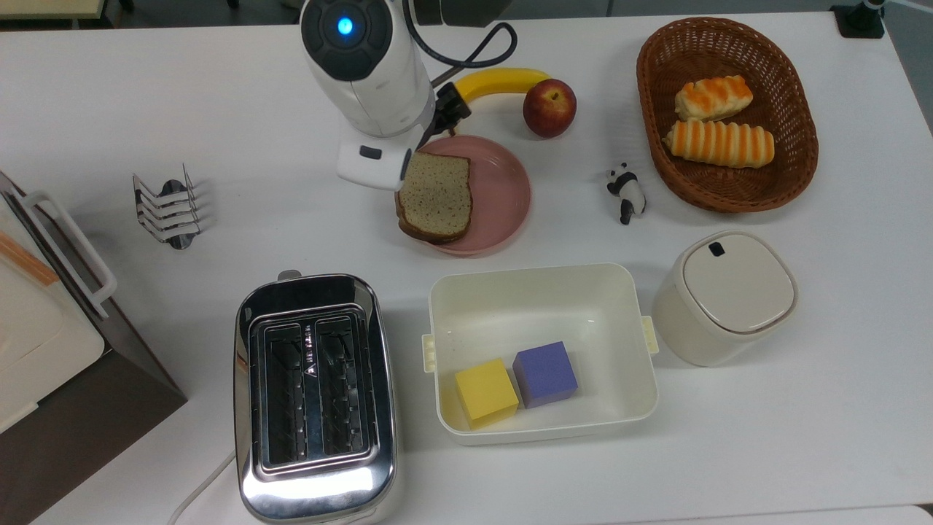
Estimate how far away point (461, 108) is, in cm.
73.9
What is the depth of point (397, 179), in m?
0.621
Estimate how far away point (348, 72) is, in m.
0.485
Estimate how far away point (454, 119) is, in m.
0.772
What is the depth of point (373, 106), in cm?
52.9
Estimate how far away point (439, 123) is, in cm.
75.6
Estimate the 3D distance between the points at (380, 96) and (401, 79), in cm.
2.1
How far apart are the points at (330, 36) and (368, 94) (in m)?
0.051
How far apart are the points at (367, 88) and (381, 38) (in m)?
0.041
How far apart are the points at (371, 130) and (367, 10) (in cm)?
13.9
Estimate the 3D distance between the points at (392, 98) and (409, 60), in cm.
3.5
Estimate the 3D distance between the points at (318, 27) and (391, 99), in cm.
8.0
